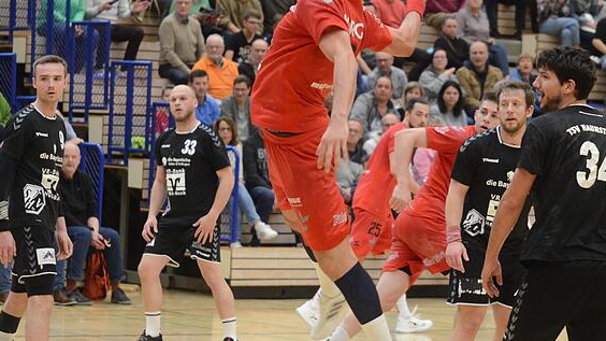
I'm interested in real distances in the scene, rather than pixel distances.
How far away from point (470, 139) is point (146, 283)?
308cm

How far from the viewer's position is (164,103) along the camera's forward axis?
1407 cm

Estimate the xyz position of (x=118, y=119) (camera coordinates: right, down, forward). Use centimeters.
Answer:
(-215, -59, 1510)

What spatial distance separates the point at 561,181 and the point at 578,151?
156 mm

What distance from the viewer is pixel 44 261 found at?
711 cm

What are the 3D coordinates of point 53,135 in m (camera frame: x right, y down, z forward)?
(-1.41, -0.20, 7.30)

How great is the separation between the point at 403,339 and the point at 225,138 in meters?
3.62

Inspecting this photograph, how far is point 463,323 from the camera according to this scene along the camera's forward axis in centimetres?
754

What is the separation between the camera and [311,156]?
650 centimetres

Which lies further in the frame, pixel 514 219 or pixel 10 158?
pixel 10 158

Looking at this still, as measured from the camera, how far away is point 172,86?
1561cm

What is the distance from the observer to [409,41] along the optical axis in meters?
6.84

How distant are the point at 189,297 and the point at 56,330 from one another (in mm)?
3467

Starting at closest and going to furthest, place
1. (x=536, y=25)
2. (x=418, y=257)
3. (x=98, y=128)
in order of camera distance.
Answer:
1. (x=418, y=257)
2. (x=98, y=128)
3. (x=536, y=25)

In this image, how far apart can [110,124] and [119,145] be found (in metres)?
0.37

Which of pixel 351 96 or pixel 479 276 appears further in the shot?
pixel 479 276

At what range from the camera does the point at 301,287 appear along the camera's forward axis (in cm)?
1473

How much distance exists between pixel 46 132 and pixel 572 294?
10.3ft

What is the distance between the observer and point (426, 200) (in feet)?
28.2

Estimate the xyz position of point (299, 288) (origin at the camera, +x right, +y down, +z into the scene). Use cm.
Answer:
(-4, 135, 1474)

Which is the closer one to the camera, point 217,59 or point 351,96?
point 351,96

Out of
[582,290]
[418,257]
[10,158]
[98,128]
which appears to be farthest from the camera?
[98,128]

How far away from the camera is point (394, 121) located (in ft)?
49.9
